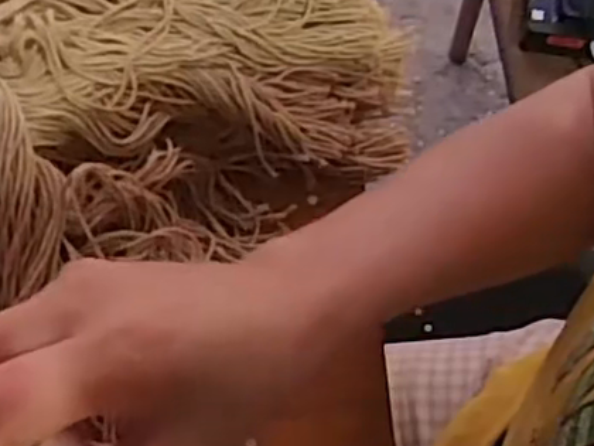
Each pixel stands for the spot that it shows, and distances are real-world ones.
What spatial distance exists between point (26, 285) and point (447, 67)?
97.4 cm

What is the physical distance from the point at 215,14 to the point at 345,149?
0.086m

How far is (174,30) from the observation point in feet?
1.274

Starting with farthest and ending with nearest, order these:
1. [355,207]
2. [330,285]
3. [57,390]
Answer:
[355,207], [330,285], [57,390]

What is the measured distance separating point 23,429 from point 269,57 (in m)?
0.235

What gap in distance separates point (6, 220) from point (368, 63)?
18.4 centimetres

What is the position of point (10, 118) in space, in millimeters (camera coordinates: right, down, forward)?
(-111, -41, 335)

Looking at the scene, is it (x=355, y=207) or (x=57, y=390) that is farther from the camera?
(x=355, y=207)

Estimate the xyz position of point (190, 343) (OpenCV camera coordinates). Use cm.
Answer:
(-3.0, 3.3, 23.9)

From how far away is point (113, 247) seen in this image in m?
0.351

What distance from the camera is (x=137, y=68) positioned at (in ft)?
1.233

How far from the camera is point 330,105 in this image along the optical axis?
408 millimetres

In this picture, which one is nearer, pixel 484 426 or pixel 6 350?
pixel 6 350

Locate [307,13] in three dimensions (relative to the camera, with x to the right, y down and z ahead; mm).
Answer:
(5, -99, 407)

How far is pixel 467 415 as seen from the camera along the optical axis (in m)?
0.502

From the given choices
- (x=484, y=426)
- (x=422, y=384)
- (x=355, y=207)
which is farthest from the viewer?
(x=422, y=384)

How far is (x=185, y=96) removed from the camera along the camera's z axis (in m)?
0.377

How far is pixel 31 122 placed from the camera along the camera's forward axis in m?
0.349

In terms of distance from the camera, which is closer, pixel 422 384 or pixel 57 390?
pixel 57 390

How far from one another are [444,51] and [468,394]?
30.75 inches

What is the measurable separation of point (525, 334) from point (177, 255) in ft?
0.939

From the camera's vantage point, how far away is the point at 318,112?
405 millimetres

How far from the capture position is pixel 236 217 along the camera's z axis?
0.403 metres
